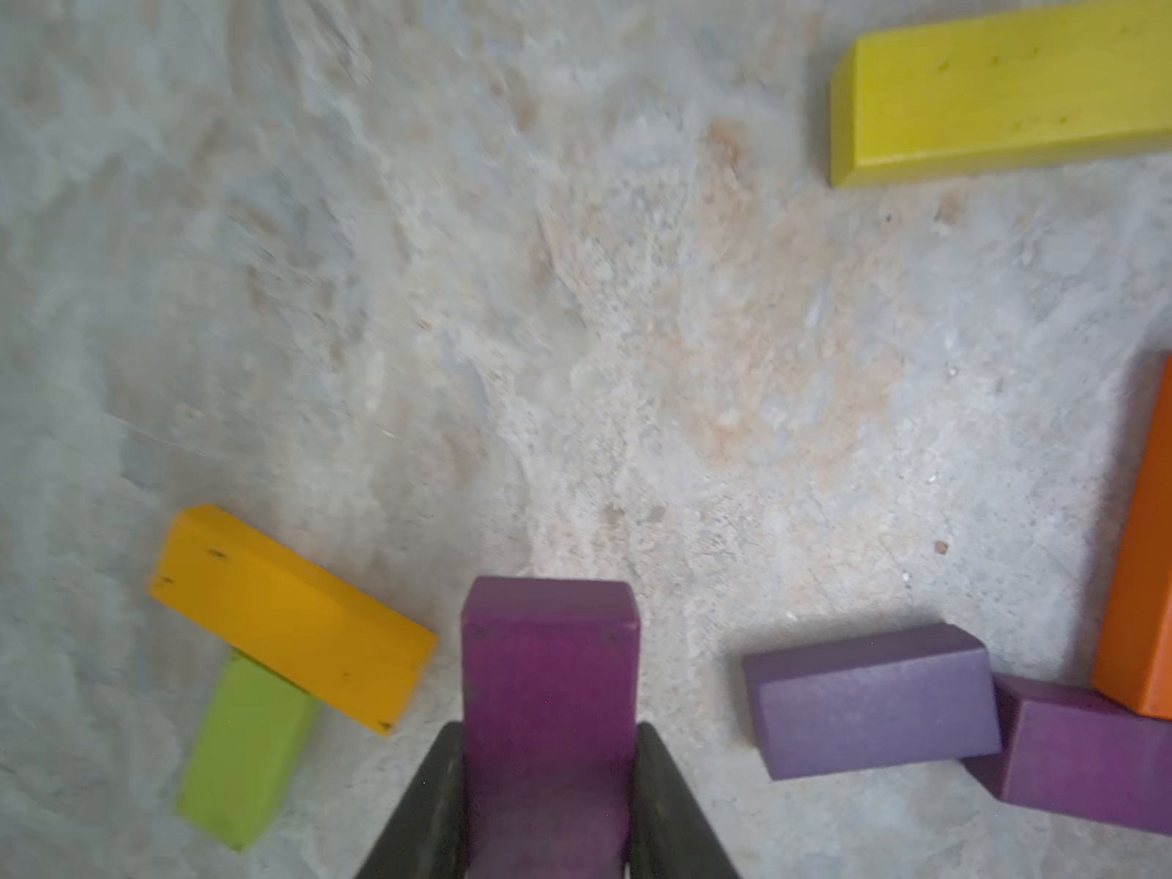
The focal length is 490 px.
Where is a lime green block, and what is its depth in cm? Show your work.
Location: (259, 718)
Edge pixels: (198, 735), (291, 773)
Size in pixels = sqrt((291 - 198)^2 + (773 - 735)^2) = 100 px
Real size ≈ 3.1 cm
Depth = focal length * real size / size in pixels = 490 * 3.1 / 100 = 15.2 cm
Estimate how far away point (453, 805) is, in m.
0.074
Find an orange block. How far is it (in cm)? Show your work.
Location: (351, 651)
Edge pixels: (166, 543), (413, 688)
Size in pixels = sqrt((413 - 166)^2 + (688 - 543)^2) = 286 px
Real size ≈ 8.6 cm
Depth = focal length * real size / size in pixels = 490 * 8.6 / 286 = 14.7 cm
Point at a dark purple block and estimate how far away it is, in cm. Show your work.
Location: (879, 700)
Edge pixels: (753, 720), (991, 684)
Size in pixels = sqrt((991 - 753)^2 + (720 - 684)^2) = 241 px
Real size ≈ 6.2 cm
Depth = focal length * real size / size in pixels = 490 * 6.2 / 241 = 12.6 cm
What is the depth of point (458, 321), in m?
0.148
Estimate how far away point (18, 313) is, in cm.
16.4
